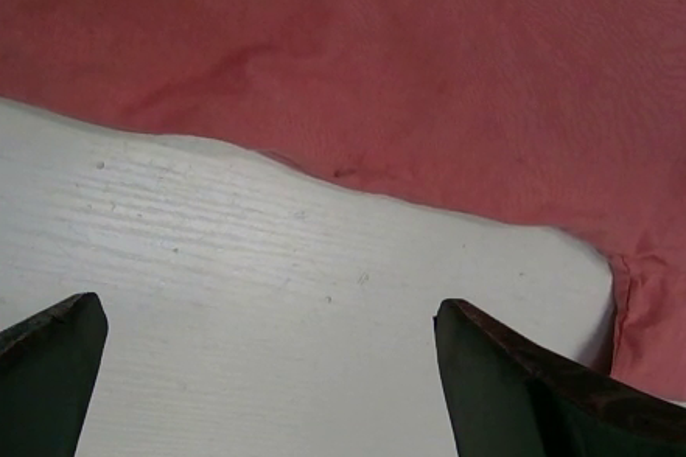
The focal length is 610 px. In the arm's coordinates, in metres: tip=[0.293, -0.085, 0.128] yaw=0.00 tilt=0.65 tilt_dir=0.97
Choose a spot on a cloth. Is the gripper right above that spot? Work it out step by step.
Cloth: pixel (515, 42)
Where the gripper would land: (168, 192)
Error right in the image: about 0.159 m
Error up in the image: about 0.055 m
Image right, in the arm's axes = (cos(yaw), sin(yaw)) = (cos(0.00), sin(0.00)) = (1.000, 0.000)
Image up, in the arm's axes = (-sin(yaw), cos(yaw)) = (0.000, 1.000)
Move = error right * image right + error up * image up = 0.159 * (1.000, 0.000) + 0.055 * (0.000, 1.000) = (0.159, 0.055) m
New position = tip + move = (0.293, -0.085) + (0.159, 0.055) = (0.452, -0.030) m
Distance to move = sqrt(0.159^2 + 0.055^2) = 0.168 m
Lined up (within 0.02 m)? 0.168 >= 0.02, so no
